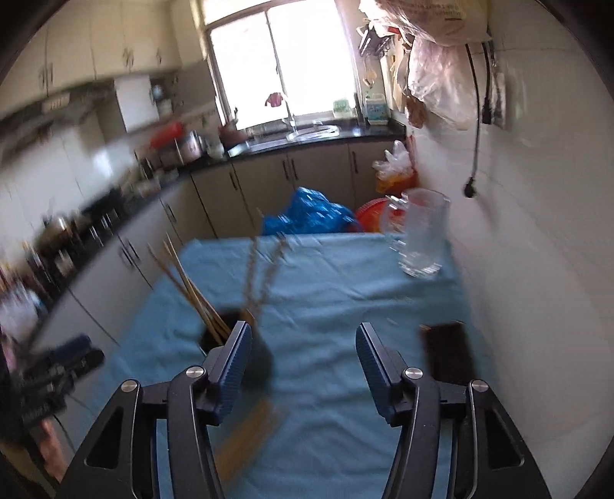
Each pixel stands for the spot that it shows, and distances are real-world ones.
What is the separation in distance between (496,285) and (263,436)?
21.30 inches

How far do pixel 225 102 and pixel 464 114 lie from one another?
1.936 meters

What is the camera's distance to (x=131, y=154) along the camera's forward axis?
54.26 inches

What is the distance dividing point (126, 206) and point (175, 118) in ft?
3.560

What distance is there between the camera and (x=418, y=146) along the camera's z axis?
0.888 m

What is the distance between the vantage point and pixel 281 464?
0.705 feet

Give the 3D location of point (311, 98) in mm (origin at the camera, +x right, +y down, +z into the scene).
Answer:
(69, -1315, 1527)

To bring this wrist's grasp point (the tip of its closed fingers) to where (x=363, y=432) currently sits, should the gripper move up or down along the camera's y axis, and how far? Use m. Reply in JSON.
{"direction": "down", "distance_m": 0.172}

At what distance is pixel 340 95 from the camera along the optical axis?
1474 millimetres

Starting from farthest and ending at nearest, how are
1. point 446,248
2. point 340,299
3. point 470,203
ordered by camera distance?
point 470,203
point 446,248
point 340,299

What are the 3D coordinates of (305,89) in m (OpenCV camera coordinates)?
(0.021, -1.386, 1.480)

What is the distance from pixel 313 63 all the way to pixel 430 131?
1290 mm

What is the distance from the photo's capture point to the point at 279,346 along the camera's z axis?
0.359 m

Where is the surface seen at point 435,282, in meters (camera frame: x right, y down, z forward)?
(0.249, 0.032, 0.391)

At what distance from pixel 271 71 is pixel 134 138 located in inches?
49.02

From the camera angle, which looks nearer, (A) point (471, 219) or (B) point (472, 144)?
(B) point (472, 144)

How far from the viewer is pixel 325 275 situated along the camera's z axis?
466mm

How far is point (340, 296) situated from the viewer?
41.5cm

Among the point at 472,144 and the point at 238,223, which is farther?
the point at 238,223

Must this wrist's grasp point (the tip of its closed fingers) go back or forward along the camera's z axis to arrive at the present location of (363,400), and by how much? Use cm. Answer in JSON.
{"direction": "forward", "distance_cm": 13.7}

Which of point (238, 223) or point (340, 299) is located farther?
point (238, 223)

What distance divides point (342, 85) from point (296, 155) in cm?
83.1

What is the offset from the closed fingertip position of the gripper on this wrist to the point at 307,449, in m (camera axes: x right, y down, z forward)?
(0.006, 0.192, 0.098)

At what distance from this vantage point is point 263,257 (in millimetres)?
546

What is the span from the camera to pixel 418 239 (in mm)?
376

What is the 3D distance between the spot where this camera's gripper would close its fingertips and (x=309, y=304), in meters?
0.287

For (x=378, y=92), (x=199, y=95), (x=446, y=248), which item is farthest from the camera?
(x=199, y=95)
